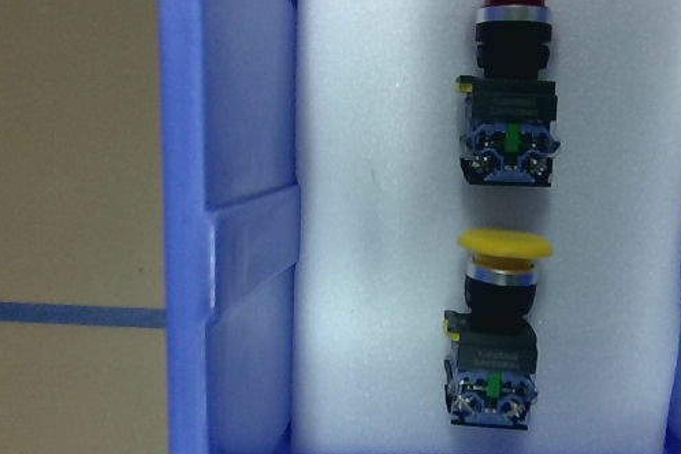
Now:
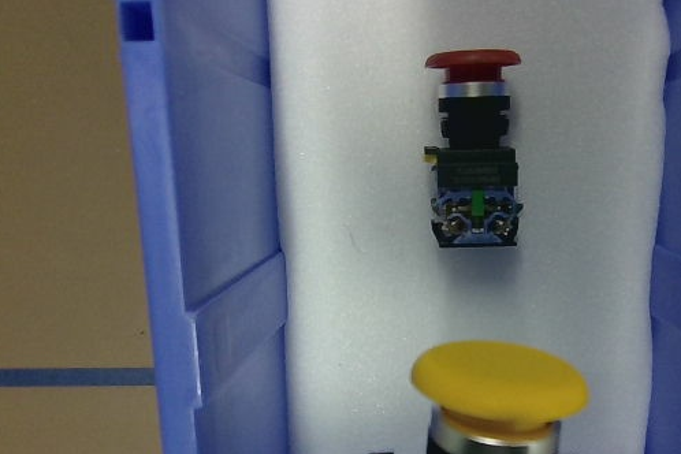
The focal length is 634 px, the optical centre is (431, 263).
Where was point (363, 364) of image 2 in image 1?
[376, 311]
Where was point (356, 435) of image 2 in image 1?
[364, 389]
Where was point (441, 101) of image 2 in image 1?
[479, 27]
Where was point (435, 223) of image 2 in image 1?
[465, 160]
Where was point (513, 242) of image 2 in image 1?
[547, 183]
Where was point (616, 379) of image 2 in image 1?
[640, 341]
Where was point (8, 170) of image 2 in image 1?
[6, 86]
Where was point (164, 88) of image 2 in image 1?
out of view
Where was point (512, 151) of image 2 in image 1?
[551, 83]
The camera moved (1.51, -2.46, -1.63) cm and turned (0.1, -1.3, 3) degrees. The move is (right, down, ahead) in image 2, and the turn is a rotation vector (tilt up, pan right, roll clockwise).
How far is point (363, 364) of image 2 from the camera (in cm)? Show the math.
In image 1: (376, 311)
Lens distortion: small
Corrected for the turn = (376, 311) rotated by (-0.1, 1.3, -3) degrees = (393, 314)
Disparity in y = 314 − 364 = -50 px
Pixels from centre = 314 − 263 = 51 px
Depth = (focal length × move down − pixels from centre × move ahead) ÷ disparity = (634 × (-2.46) − 51 × (-1.63)) ÷ (-50) = (-1559.64 − (-83.13)) ÷ (-50) = -1476.51 ÷ (-50) = 29.5 cm
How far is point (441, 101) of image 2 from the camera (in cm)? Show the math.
In image 1: (479, 27)
Lens distortion: small
Corrected for the turn = (479, 27) rotated by (-0.1, 1.3, -3) degrees = (481, 25)
Disparity in y = 25 − 101 = -76 px
Pixels from centre = 25 − 263 = -238 px
Depth = (focal length × move down − pixels from centre × move ahead) ÷ disparity = (634 × (-2.46) − (-238) × (-1.63)) ÷ (-76) = (-1559.64 − 387.94) ÷ (-76) = -1947.58 ÷ (-76) = 25.6 cm
